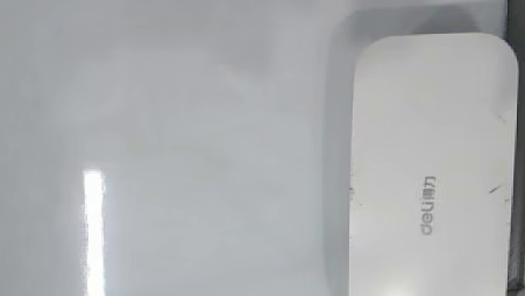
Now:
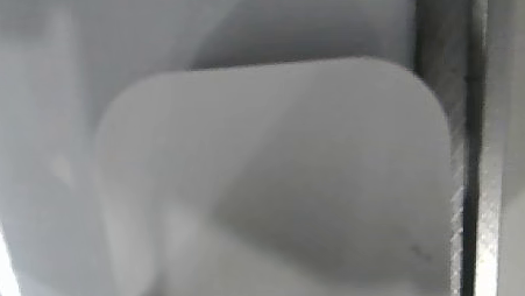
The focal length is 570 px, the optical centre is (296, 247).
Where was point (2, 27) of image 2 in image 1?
[313, 32]
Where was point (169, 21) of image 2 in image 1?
[390, 34]
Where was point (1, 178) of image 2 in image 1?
[288, 105]
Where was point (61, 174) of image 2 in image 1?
[318, 105]
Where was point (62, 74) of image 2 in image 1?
[334, 55]
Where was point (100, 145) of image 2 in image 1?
[360, 65]
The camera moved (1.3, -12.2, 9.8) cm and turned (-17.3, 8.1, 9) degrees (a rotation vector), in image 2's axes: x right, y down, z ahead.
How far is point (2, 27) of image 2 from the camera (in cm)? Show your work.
Same point in image 1: (313, 32)
Lens distortion: small
Without the rotation = (313, 32) rotated by (17.3, -8.1, -9) degrees = (171, -194)
Disparity in y = -194 - 27 = -221 px
Pixels from centre = -194 - 247 = -441 px
Depth = (focal length × move down - pixels from centre × move ahead) / disparity = (570 × (-12.2) - (-441) × 9.8) / (-221) = (-6954 - (-4321.8)) / (-221) = -2632.2 / (-221) = 11.9 cm
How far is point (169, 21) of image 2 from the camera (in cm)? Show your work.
Same point in image 1: (390, 34)
Lens distortion: small
Without the rotation = (390, 34) rotated by (17.3, -8.1, -9) degrees = (263, -199)
Disparity in y = -199 - 21 = -220 px
Pixels from centre = -199 - 247 = -446 px
Depth = (focal length × move down - pixels from centre × move ahead) / disparity = (570 × (-12.2) - (-446) × 9.8) / (-220) = (-6954 - (-4370.8)) / (-220) = -2583.2 / (-220) = 11.7 cm
